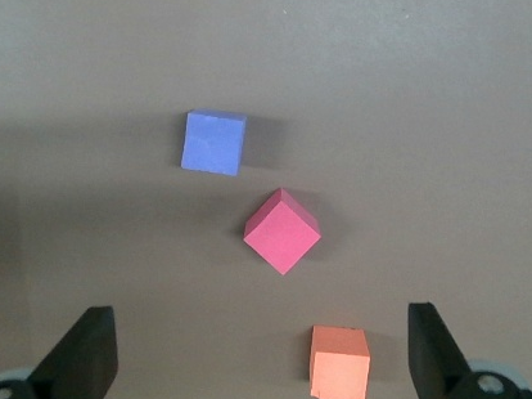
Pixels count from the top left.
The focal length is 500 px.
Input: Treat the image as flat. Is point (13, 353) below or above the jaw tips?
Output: below
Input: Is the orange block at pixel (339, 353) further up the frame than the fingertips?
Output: no
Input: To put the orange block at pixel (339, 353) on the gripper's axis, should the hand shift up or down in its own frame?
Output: down
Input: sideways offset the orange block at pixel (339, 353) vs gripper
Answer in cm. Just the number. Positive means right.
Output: +6.3
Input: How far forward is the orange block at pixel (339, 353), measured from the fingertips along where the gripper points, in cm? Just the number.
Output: 36.5
